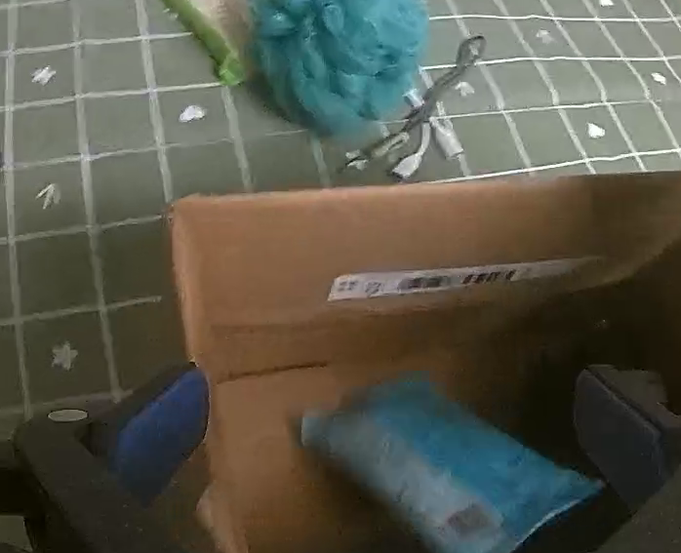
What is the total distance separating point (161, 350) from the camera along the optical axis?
1.213ft

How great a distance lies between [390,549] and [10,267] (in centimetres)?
24.8

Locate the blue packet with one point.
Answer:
(448, 472)

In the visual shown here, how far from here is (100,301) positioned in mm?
375

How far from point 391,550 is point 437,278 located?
142 mm

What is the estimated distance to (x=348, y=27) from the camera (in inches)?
15.04

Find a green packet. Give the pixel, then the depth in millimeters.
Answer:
[204, 9], 458 millimeters

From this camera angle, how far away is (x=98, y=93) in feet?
1.430

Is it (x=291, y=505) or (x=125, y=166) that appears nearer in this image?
(x=291, y=505)

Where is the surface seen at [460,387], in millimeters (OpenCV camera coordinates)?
(61, 58, 368)

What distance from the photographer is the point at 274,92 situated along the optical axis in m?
0.430

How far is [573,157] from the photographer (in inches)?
19.25

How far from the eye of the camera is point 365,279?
0.281 meters

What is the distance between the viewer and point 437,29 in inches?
20.56

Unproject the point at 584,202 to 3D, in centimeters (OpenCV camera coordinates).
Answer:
(9.5, -2.8, 27.0)

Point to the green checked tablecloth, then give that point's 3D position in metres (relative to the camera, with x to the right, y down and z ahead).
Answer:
(58,106), at (-0.179, -0.103, 0.424)

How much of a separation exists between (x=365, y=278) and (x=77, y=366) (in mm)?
171

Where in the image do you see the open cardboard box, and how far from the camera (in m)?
(497, 233), 0.274 m

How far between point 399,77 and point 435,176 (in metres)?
0.070

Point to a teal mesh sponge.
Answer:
[336, 38]

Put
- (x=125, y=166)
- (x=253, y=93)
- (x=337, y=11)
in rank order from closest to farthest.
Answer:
1. (x=337, y=11)
2. (x=125, y=166)
3. (x=253, y=93)

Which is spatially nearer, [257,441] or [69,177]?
[257,441]
